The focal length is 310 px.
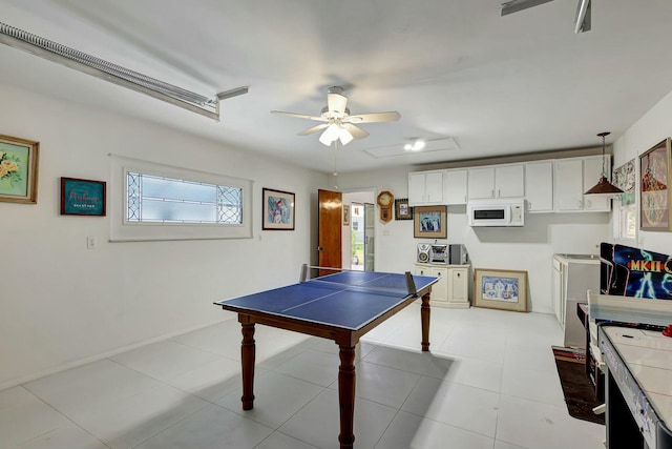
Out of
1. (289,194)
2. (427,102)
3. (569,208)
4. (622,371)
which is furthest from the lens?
(289,194)

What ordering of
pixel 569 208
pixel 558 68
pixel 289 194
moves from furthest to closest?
1. pixel 289 194
2. pixel 569 208
3. pixel 558 68

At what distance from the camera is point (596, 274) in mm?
3355

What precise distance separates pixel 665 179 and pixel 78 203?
514cm

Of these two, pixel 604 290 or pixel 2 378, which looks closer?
pixel 2 378

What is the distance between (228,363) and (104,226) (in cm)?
185

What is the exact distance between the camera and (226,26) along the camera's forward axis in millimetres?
1779

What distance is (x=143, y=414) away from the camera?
215 cm

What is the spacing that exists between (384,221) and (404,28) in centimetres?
442

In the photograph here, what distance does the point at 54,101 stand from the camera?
9.03ft

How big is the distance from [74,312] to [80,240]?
2.21 ft

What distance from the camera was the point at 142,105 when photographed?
9.65 feet

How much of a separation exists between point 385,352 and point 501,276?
9.30ft

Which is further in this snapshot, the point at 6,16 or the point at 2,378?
the point at 2,378

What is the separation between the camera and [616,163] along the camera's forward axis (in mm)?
4004

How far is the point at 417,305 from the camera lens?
17.4ft

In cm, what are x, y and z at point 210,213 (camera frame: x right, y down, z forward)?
(-173, -14, 422)

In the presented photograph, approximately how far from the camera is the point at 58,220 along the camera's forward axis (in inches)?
109

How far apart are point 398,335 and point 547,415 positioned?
175 centimetres

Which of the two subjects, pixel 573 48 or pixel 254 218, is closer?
pixel 573 48

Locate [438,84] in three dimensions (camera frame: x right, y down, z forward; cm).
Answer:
(83, -113, 248)

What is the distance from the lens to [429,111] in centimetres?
306

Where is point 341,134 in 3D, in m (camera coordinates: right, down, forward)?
(0.05, -0.79, 2.69)
